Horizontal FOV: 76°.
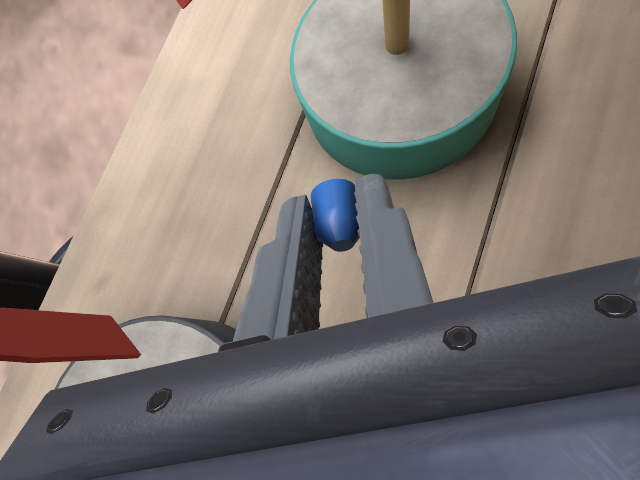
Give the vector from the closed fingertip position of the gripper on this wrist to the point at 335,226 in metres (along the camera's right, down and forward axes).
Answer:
(-0.002, 0.007, -0.016)

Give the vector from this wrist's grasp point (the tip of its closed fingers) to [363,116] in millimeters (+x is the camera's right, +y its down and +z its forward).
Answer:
(25, -79, 145)

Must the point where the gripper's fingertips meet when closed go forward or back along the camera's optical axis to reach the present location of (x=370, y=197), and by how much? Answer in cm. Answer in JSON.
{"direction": "back", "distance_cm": 2.4}

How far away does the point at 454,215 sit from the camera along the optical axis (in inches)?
13.04

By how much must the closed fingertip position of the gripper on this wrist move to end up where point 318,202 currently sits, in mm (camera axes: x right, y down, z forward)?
(-7, -1, -10)

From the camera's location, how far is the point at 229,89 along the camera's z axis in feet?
1.325

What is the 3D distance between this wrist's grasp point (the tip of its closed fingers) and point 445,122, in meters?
0.170

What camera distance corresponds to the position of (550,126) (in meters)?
0.333

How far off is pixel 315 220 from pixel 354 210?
14mm

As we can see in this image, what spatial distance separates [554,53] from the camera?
34.7cm

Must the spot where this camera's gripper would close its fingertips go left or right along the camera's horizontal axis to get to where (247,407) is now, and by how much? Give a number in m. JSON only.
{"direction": "left", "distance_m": 0.018}

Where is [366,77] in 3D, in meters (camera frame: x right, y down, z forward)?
(0.035, -0.123, 0.308)

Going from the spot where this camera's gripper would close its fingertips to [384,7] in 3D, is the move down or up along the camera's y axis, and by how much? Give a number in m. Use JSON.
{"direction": "up", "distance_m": 0.142}

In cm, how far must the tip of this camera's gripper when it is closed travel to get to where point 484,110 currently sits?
18.6

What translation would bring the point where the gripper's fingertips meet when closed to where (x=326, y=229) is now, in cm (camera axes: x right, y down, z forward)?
(-0.5, 0.8, -1.5)

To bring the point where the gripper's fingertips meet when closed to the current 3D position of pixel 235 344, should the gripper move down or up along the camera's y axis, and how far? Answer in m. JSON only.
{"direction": "down", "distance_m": 0.035}

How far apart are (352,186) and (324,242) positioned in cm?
2.3

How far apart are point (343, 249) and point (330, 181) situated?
25mm

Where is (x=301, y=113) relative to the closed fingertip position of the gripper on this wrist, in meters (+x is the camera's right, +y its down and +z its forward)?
(-0.024, -0.106, 0.226)

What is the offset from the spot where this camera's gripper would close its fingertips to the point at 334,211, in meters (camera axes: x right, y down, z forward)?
(-0.002, 0.002, -0.015)
